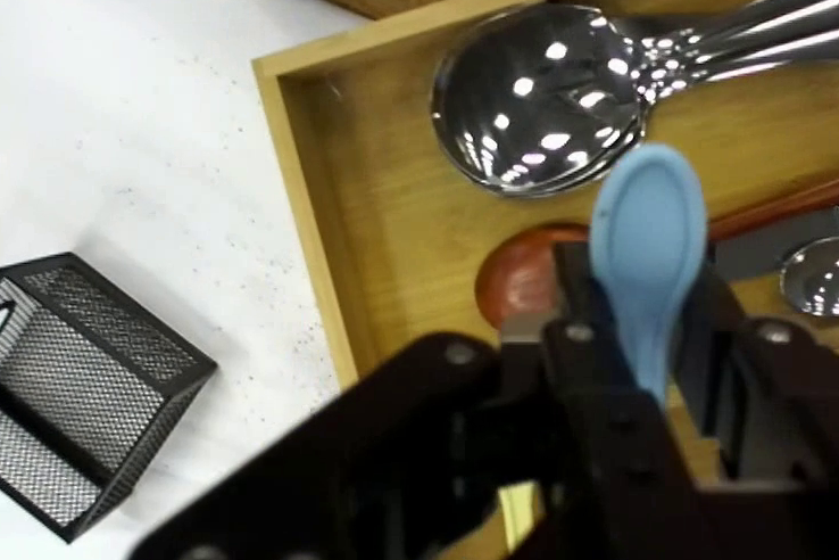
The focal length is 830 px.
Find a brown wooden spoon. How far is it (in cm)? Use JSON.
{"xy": [511, 287], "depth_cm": 30.5}
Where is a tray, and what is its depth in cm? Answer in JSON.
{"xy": [399, 227], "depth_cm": 32.1}
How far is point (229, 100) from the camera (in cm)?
44.7
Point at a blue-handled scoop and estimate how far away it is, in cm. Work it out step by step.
Position in the image: (647, 224)
Edges: (589, 254), (693, 282)
Size in the image = √((693 − 589)² + (282 − 254)²) = 108 px
True size ≈ 2.0 cm
Depth = focal length × true size ÷ size in the image = 830 × 2.0 ÷ 108 = 15.4 cm
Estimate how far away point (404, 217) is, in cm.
32.1
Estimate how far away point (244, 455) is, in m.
0.462
